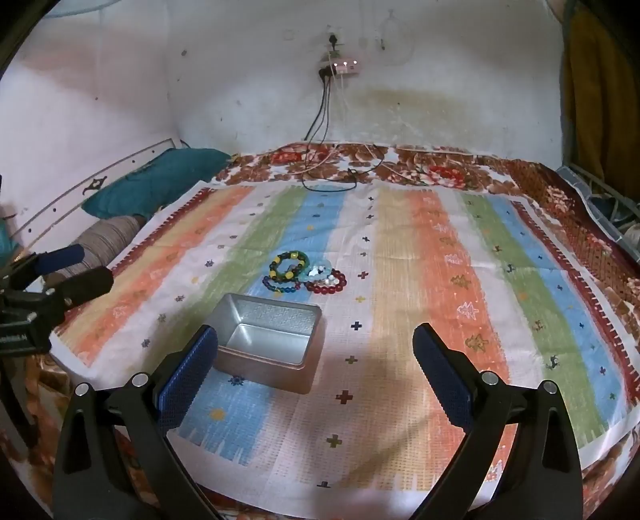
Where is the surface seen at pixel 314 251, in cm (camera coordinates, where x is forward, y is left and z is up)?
(51.2, 1.1, 2.1)

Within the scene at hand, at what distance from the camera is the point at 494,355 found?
27.1cm

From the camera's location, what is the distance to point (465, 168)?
80.8 centimetres

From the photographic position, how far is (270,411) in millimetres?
247

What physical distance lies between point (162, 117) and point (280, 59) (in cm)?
74.3

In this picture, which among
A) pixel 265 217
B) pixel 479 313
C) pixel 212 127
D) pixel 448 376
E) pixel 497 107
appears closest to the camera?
pixel 448 376

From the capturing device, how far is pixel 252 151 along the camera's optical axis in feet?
3.704

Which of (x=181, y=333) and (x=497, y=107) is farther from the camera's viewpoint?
(x=497, y=107)

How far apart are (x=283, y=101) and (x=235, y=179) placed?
437 mm

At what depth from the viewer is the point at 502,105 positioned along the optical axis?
0.696 metres

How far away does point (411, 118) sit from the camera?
876 mm

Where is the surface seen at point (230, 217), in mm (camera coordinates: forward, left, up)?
(680, 261, 127)

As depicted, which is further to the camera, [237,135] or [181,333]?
[237,135]

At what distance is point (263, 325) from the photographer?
0.351 metres

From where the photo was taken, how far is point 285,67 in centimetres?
84.8

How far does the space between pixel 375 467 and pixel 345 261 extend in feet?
1.184

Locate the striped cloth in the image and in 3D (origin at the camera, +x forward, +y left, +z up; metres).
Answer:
(440,280), at (0.408, -0.219, -0.035)

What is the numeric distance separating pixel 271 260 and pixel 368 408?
347 millimetres
